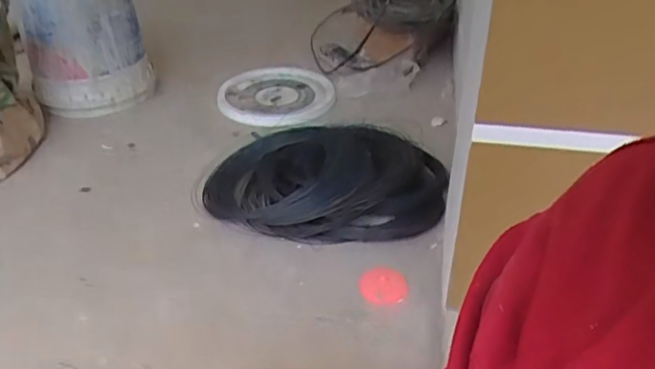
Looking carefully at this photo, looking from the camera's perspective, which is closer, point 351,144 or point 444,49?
point 351,144

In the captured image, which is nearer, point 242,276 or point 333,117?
point 242,276

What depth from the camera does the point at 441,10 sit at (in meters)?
1.86

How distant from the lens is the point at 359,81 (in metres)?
1.42

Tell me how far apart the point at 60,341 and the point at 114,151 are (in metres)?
0.48

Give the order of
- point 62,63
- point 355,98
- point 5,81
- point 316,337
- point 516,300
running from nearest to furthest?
point 516,300, point 316,337, point 5,81, point 62,63, point 355,98

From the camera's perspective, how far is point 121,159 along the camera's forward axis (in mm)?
1132

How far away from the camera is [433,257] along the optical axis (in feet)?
3.19

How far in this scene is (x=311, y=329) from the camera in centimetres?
81.9

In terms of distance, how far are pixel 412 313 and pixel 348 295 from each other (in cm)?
10.2

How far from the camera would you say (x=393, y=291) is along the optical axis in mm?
891

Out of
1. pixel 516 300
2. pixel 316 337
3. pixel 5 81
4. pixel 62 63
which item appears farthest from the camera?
pixel 62 63

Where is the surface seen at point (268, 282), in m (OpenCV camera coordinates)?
(-0.094, 0.155, 0.879)

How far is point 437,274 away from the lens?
93.9 cm

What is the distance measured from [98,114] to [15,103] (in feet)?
0.65

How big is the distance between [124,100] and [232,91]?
0.32 m

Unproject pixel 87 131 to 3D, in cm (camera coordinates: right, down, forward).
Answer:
(-49.8, -10.9, 115.1)

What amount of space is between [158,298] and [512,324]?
67.2cm

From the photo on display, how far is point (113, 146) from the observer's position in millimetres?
1143

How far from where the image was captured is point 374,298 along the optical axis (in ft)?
2.87

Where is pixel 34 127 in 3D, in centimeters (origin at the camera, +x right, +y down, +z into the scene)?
(-55.9, -10.8, 105.8)

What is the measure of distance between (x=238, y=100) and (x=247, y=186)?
1.366 feet
